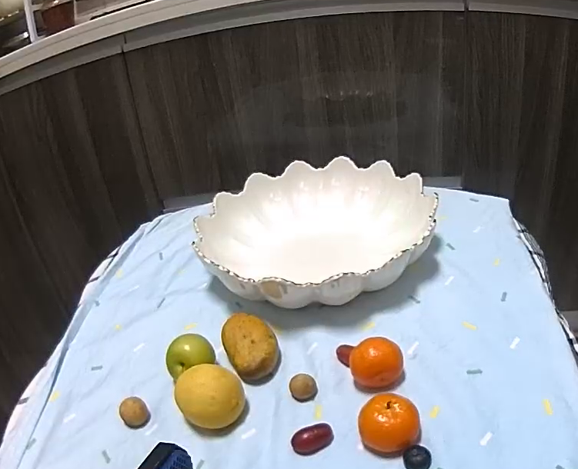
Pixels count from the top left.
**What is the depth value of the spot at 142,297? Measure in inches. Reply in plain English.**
The distance between the lens and the spot at 142,297 is 21.9 inches.

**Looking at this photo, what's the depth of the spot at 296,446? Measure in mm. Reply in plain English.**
Looking through the camera, the spot at 296,446 is about 334 millimeters away.

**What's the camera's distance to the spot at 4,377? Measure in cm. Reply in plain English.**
The spot at 4,377 is at a depth of 87.8 centimeters.

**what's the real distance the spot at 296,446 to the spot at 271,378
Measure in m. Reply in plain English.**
The estimated distance from the spot at 271,378 to the spot at 296,446 is 0.088 meters.

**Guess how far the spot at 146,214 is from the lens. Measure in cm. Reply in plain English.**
The spot at 146,214 lies at roughly 95.0 centimeters from the camera.

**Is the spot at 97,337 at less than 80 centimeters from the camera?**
yes

